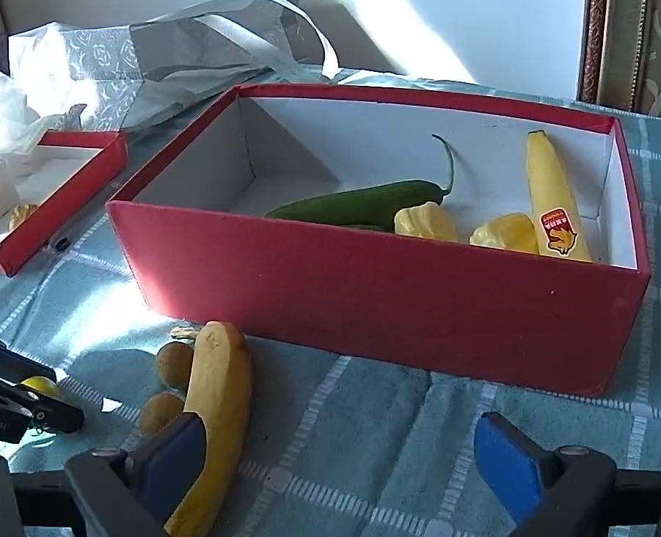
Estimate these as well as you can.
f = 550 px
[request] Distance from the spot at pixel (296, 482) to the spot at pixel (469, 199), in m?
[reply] approx 0.264m
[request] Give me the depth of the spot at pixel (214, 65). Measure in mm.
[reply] The camera is 689mm from the spot at pixel (214, 65).
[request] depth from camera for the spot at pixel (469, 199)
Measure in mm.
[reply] Approximately 429mm.
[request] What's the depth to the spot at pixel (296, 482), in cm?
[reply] Somewhere near 27.0cm.
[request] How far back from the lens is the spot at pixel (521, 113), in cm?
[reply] The depth is 37.3cm.
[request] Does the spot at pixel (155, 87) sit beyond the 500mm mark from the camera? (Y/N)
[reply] Y
